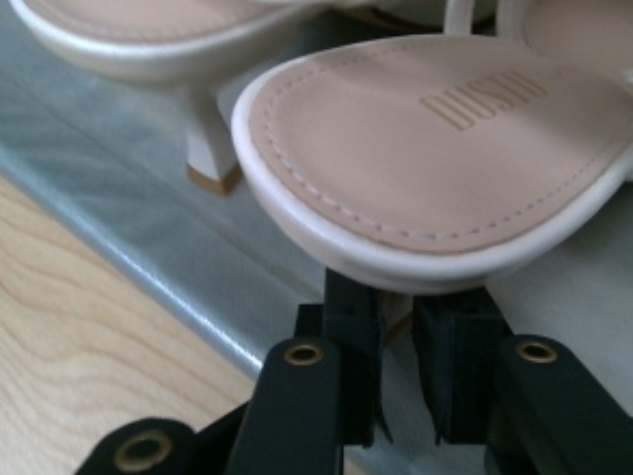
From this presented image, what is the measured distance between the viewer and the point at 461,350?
0.072 metres

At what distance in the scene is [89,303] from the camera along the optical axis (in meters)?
0.142

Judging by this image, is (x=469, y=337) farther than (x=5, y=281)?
No

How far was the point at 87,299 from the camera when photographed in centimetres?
14.3

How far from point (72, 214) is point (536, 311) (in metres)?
0.142

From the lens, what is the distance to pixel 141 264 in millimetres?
142

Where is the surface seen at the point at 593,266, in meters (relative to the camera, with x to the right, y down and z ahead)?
(0.082, 0.009, 0.133)

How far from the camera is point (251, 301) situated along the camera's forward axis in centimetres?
13.6

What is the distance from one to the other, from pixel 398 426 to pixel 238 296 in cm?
5.6

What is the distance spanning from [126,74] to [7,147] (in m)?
0.096

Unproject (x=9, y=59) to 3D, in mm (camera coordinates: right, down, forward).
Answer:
(-116, -68, 188)

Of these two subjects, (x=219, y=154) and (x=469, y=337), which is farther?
(x=219, y=154)

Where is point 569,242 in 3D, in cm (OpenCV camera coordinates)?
(7.7, 0.2, 13.8)

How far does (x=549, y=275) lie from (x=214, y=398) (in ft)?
0.331

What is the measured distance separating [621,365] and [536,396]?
0.269ft

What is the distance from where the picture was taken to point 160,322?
138 millimetres

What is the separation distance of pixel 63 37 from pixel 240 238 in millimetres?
71

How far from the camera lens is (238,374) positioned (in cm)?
13.0

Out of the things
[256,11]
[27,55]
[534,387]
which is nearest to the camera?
[534,387]

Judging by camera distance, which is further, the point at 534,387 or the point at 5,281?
the point at 5,281

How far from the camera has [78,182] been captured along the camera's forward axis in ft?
0.514

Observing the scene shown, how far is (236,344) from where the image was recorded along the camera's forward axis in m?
0.129

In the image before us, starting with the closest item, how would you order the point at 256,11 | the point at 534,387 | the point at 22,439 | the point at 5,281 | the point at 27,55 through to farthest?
the point at 534,387
the point at 256,11
the point at 22,439
the point at 5,281
the point at 27,55
